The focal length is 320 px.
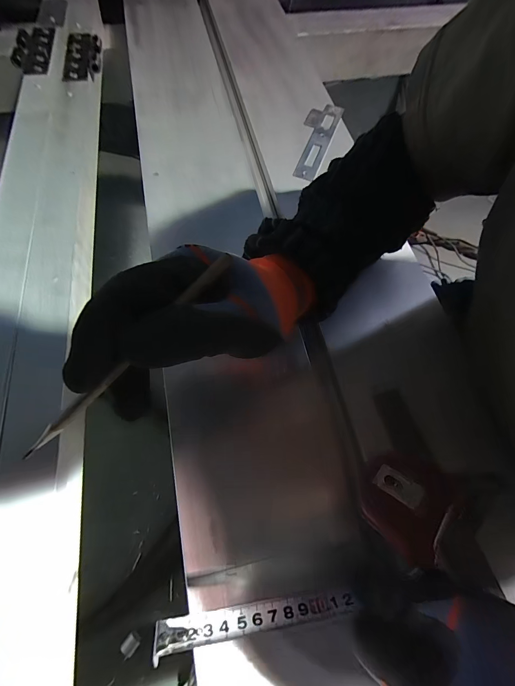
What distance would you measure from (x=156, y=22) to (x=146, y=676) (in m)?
1.28

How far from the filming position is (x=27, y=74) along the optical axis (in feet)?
1.66

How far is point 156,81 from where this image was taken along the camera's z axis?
523 millimetres

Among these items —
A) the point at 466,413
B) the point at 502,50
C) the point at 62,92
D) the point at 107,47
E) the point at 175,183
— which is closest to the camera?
the point at 502,50

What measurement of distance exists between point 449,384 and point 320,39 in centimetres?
87.8

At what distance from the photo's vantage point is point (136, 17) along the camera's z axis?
1.943 feet

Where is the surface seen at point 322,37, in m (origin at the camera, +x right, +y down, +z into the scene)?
(0.155, -0.729, 0.758)

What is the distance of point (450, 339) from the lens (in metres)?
0.35

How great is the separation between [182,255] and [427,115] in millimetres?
245

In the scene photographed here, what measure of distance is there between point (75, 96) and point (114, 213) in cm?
59.7

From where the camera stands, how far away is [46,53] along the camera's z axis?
0.53m

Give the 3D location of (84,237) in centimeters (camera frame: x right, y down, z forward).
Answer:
(-22.2, -13.6, 40.9)

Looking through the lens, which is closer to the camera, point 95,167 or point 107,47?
point 95,167

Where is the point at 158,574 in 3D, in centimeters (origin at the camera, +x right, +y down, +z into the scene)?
(-23.2, 54.0, 74.1)

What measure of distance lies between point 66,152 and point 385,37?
0.86 metres

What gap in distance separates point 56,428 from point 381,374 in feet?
1.04

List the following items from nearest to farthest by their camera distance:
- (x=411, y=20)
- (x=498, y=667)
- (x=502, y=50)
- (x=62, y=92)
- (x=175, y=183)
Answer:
(x=498, y=667) → (x=502, y=50) → (x=175, y=183) → (x=62, y=92) → (x=411, y=20)

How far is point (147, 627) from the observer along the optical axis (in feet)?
2.26

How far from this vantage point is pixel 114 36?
64.9 cm

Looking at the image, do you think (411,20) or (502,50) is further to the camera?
(411,20)

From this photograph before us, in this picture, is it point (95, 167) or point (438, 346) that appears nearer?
point (438, 346)

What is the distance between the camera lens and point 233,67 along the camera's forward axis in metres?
0.54

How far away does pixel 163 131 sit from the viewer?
0.46m
